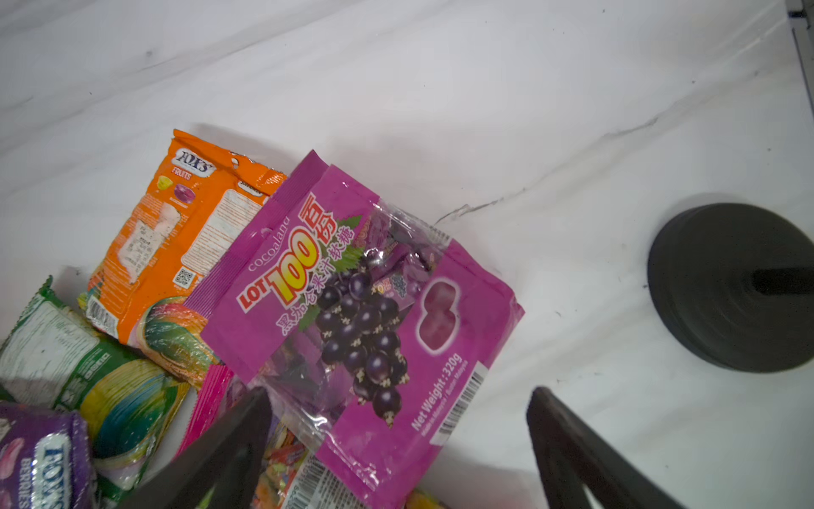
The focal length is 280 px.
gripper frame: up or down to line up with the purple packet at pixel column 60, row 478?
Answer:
Down.
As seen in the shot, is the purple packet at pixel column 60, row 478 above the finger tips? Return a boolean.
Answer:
False.
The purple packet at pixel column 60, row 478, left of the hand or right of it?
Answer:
Left.
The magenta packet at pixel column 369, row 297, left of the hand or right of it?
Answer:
Left.
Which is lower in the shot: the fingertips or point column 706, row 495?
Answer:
Point column 706, row 495.
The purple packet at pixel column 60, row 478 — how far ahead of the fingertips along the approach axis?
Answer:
About 2.3 cm.
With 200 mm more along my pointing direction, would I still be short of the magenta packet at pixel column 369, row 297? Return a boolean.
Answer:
False
